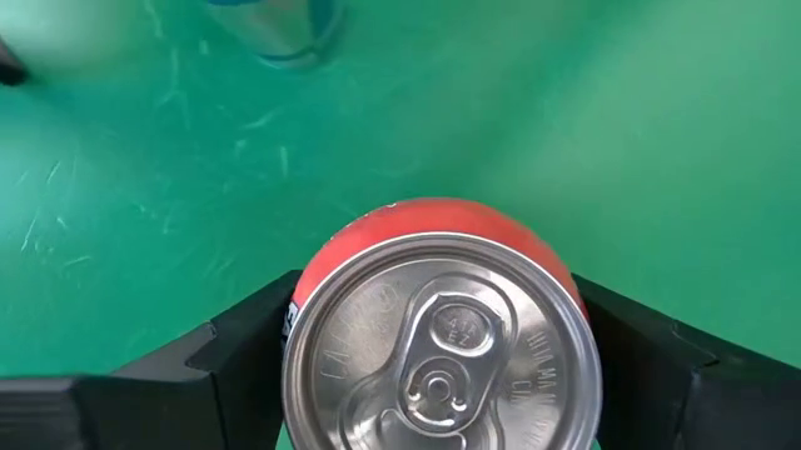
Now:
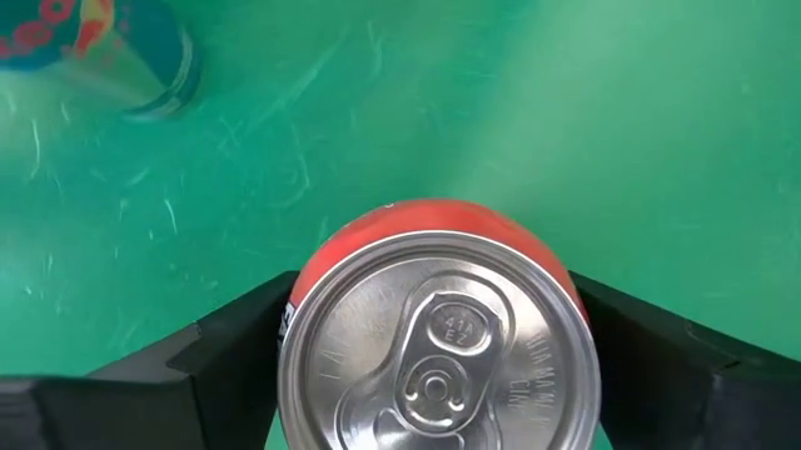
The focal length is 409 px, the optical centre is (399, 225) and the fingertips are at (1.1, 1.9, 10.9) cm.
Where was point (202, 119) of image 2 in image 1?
[330, 78]
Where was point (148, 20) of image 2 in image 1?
out of view
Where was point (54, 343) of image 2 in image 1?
[153, 265]
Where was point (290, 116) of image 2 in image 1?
[412, 94]
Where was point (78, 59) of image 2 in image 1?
[264, 2]
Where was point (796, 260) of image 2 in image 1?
out of view
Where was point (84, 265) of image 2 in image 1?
[195, 194]
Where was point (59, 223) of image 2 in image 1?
[180, 150]
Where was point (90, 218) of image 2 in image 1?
[209, 150]
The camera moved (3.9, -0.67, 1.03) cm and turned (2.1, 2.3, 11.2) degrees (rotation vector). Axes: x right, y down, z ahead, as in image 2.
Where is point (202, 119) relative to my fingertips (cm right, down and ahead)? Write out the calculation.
Match in image 1: (330, 78)
Lens distortion: small
With the camera's turn undone = (330, 78) rotated by (-2.1, -2.3, -11.2) degrees = (288, 111)
Disparity in x = 288 - 202 = 86 px
Pixels from centre = 288 - 399 = -111 px
Depth = (focal length * move right - pixels from centre * move ahead) / disparity = (409 * 3.9 - (-111) * 1.03) / 86 = (1595.1 - (-114.33)) / 86 = 1709.43 / 86 = 19.9 cm
Right of the camera = (x - centre x) * depth / focal length = (202 - 399) * 19.9 / 409 = -9.6 cm
Down from the camera = (y - centre y) * depth / focal length = (119 - 225) * 19.9 / 409 = -5.2 cm
Offset = (right, down, depth) - fingertips = (-9.6, -5.2, 19.9) - (1.1, 1.9, 10.9) = (-10.7, -7.1, 9.0) cm
Would the fingertips close on that exact spot? no
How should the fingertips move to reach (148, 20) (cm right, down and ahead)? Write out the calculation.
Match in image 1: out of view, so can't triangulate
Estimated depth ≈ 15.1 cm
Right of the camera ≈ -9.4 cm
Down from the camera ≈ -7.7 cm
Offset = (right, down, depth) - fingertips = (-9.4, -7.7, 15.1) - (1.1, 1.9, 10.9) = (-10.5, -9.6, 4.2) cm
Would the fingertips close on that exact spot? no
